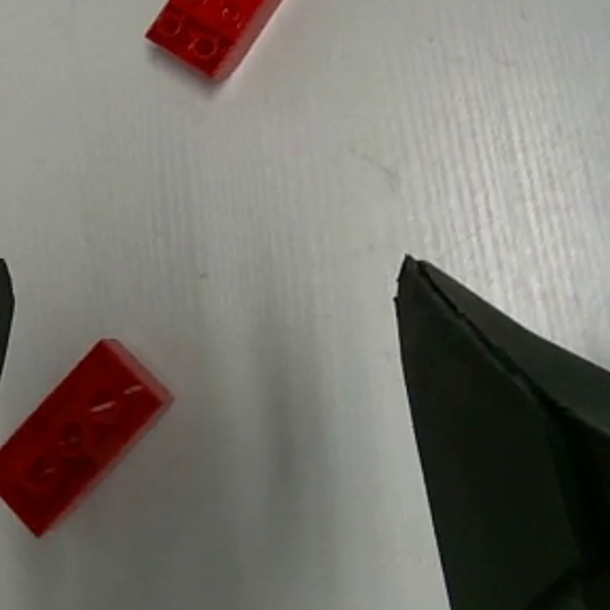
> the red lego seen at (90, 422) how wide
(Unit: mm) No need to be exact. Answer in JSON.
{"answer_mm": 33}
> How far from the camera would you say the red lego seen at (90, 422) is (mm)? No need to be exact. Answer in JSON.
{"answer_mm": 287}
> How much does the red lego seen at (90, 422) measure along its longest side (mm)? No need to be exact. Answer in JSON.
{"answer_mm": 66}
